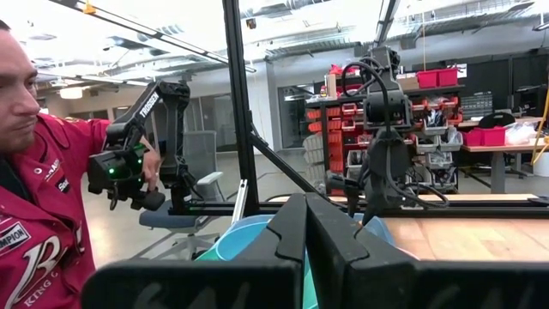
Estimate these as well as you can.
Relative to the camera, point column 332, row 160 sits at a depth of 271 cm.
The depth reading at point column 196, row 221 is 199 cm.
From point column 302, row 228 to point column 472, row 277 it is 4 cm.
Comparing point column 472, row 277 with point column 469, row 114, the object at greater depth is point column 469, row 114.
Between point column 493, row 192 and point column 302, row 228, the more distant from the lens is point column 493, row 192.
